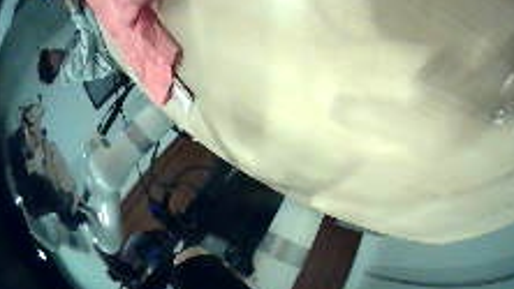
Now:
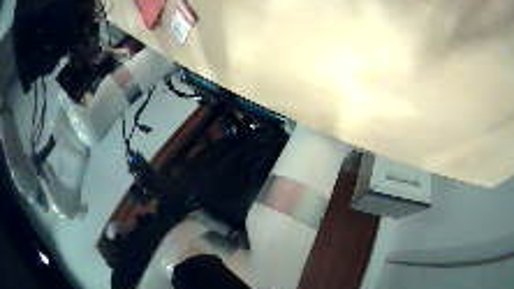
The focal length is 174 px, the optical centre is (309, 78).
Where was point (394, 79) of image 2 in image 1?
[356, 204]
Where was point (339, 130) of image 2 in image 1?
[319, 207]
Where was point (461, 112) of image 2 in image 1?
[403, 220]
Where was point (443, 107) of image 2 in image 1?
[389, 217]
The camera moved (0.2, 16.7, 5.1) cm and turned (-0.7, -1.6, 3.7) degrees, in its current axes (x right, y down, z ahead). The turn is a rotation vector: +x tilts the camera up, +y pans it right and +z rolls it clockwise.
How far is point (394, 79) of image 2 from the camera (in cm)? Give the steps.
Same point in image 1: (356, 204)
Lens distortion: too large to triangulate
Depth by eye ≈ 15.4 cm
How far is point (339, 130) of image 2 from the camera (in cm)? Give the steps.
Same point in image 1: (319, 207)
Lens distortion: too large to triangulate
Depth by eye ≈ 23.4 cm
